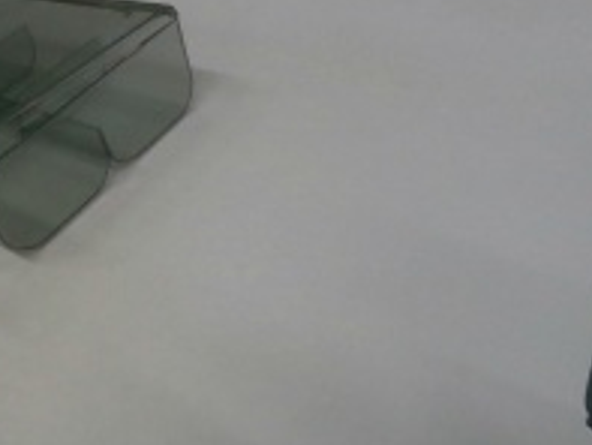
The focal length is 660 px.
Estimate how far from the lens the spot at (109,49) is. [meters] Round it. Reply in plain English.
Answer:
The depth of the spot at (109,49) is 0.26 meters.
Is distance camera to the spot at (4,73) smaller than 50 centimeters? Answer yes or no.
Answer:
Yes
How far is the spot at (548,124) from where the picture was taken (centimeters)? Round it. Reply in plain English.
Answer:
Looking through the camera, the spot at (548,124) is about 27 centimeters away.
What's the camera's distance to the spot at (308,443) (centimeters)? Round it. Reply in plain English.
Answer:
In camera coordinates, the spot at (308,443) has a depth of 18 centimeters.
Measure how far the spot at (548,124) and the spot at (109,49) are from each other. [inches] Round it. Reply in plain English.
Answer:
Measured point to point, the spot at (548,124) and the spot at (109,49) are 7 inches apart.
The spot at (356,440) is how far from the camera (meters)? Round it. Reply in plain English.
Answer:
The spot at (356,440) lies at roughly 0.18 meters from the camera.
